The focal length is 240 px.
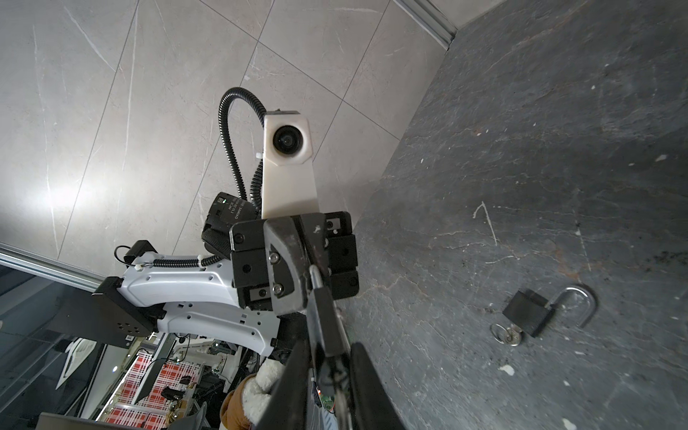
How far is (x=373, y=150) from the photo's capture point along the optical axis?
2.405 ft

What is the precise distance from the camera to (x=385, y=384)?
14.35 inches

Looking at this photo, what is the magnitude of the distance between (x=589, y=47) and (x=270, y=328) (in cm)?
59.1

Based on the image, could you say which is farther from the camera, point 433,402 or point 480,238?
point 480,238

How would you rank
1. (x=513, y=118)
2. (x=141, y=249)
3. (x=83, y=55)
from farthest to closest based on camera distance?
(x=83, y=55) → (x=141, y=249) → (x=513, y=118)

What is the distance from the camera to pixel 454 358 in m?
0.289

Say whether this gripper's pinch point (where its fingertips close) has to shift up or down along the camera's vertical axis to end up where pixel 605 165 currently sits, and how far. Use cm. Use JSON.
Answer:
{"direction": "up", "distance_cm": 9.6}

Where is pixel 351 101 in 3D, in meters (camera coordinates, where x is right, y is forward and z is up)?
(0.063, 0.685, 0.304)

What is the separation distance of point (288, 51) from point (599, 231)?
0.676 m

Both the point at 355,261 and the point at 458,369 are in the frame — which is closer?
the point at 355,261

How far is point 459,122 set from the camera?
1.498 ft

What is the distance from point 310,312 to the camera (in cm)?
9.4

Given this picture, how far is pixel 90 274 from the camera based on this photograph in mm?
665

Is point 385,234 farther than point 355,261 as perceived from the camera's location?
Yes

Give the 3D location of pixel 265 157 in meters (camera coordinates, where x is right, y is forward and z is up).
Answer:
(-0.045, 0.171, 0.039)

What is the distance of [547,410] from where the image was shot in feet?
0.663

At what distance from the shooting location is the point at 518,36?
407 millimetres

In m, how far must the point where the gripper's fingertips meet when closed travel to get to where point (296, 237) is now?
0.071

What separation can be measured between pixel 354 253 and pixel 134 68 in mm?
704

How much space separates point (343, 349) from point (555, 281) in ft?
0.866

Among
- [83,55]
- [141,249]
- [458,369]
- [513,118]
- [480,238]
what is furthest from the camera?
[83,55]

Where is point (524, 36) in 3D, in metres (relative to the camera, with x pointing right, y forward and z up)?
(0.322, 0.395, 0.274)

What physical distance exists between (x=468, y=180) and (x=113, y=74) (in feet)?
2.612

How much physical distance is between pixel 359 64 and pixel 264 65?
25.6 cm

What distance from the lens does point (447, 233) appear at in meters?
0.376

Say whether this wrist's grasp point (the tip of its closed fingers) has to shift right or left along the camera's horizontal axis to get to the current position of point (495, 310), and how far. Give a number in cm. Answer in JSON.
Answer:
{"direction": "right", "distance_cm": 18.8}

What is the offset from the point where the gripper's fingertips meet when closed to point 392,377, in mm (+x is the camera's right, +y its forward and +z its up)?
(96, 264, -176)
